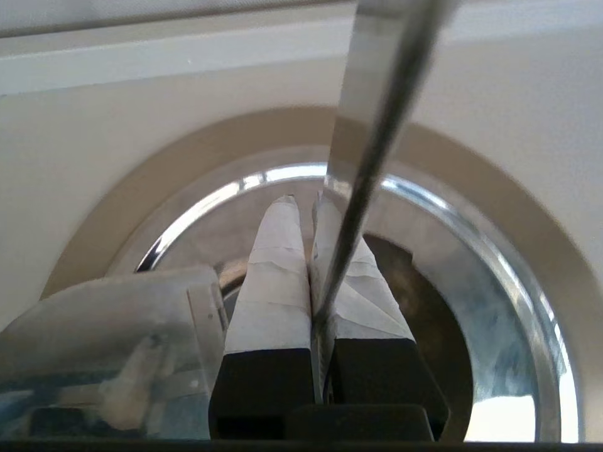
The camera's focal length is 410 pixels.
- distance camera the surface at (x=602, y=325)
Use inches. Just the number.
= 9.4
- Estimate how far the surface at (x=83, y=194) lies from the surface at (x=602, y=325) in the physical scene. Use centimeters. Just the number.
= 30.7
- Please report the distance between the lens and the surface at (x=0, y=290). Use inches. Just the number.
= 8.1
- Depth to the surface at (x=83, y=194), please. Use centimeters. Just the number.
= 23.5
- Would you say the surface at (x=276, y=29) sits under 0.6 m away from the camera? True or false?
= True
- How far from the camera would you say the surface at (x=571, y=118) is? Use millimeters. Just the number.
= 293
